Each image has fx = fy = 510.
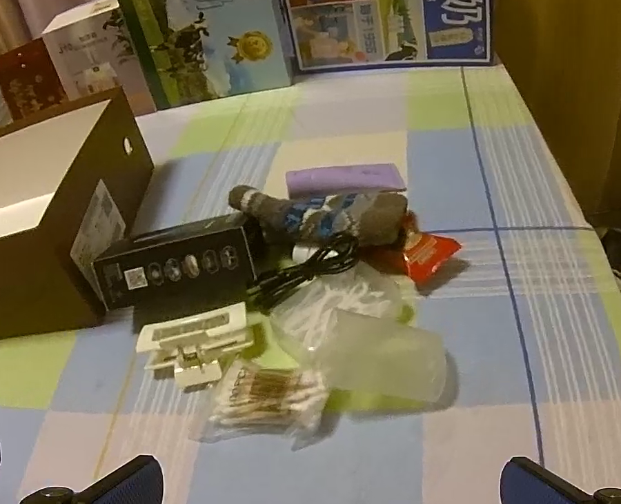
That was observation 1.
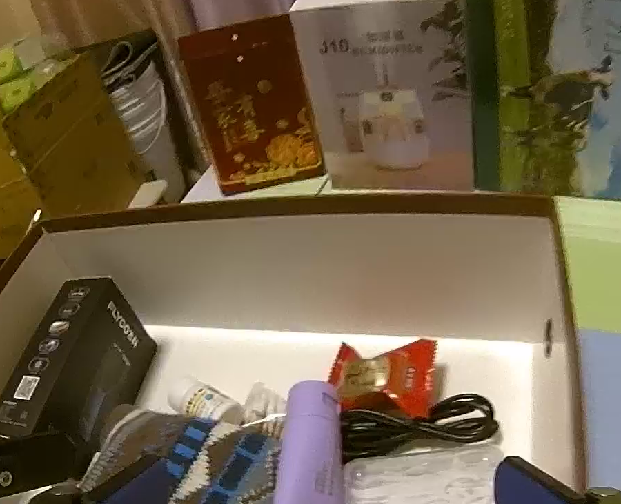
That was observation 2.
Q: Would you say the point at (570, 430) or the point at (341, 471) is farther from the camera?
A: the point at (341, 471)
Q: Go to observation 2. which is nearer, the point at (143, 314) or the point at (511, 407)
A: the point at (511, 407)
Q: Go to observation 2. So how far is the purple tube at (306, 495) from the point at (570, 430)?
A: about 123mm
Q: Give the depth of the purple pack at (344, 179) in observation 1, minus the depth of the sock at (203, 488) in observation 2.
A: 250mm
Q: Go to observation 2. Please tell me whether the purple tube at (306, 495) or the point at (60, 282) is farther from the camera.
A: the point at (60, 282)
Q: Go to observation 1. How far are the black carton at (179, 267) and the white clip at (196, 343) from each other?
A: about 66mm
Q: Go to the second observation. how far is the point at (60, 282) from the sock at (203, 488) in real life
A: about 206mm
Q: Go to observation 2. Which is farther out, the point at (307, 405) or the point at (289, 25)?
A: the point at (289, 25)
